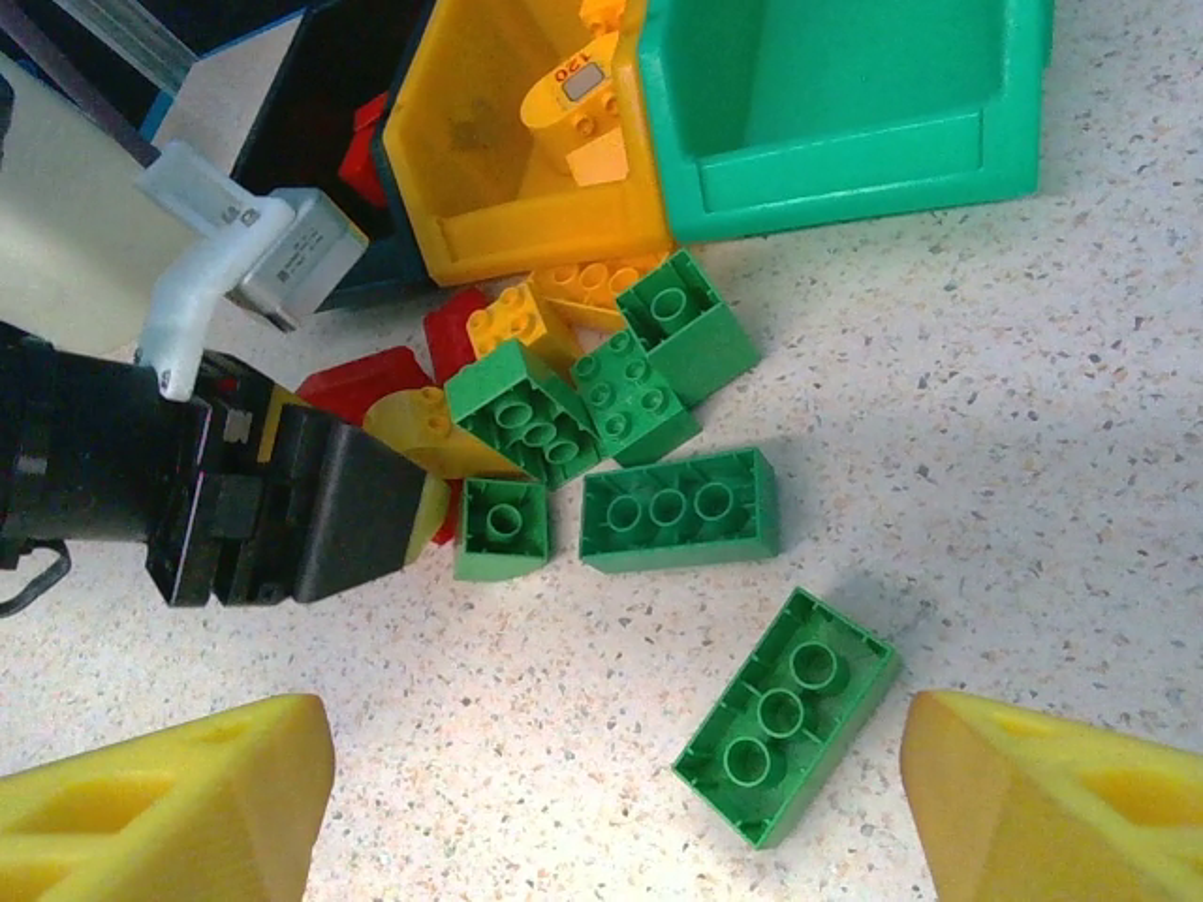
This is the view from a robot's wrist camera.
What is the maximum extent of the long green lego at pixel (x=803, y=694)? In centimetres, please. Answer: It measures roughly 6.4 cm.
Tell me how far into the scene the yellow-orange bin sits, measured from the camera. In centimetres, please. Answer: Its depth is about 31.4 cm.
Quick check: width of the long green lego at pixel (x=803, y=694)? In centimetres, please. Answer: My estimate is 3.4 cm.
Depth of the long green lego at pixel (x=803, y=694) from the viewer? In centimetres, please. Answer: About 20.6 cm.
